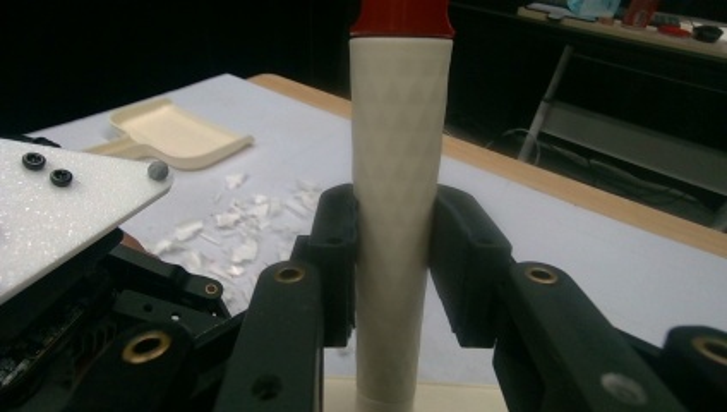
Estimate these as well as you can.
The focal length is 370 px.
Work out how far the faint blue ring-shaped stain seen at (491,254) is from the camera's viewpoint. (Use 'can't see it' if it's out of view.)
can't see it
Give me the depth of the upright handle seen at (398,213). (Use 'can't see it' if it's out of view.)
3.6 inches
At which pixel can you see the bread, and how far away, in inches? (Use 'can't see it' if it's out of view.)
can't see it
